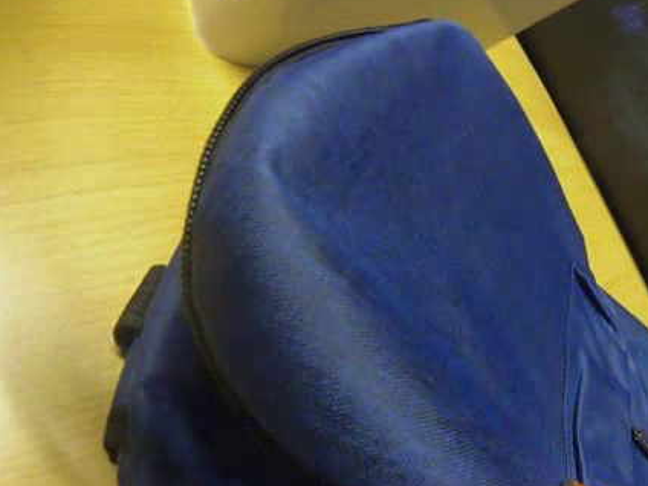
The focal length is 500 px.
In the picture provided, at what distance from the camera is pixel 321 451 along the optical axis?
0.304 ft

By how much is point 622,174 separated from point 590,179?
0.040 meters

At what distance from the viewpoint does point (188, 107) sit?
0.677 feet

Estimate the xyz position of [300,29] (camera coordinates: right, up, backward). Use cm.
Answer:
(-2.3, 11.5, -22.2)

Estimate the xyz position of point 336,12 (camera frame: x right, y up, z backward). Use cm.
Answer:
(-0.6, 12.5, -21.9)

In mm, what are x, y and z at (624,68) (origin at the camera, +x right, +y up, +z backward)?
(327, 250, -465)

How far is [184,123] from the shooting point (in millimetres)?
202

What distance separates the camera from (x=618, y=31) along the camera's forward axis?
1.525 feet

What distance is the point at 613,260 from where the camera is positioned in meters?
0.451

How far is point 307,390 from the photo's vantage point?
0.313 feet

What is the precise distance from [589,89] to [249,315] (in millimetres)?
568

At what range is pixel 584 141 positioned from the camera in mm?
521

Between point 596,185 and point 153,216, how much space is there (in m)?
0.518

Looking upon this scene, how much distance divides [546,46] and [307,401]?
624mm

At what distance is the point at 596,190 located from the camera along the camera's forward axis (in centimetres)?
50.9

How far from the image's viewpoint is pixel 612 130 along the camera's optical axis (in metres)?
0.490
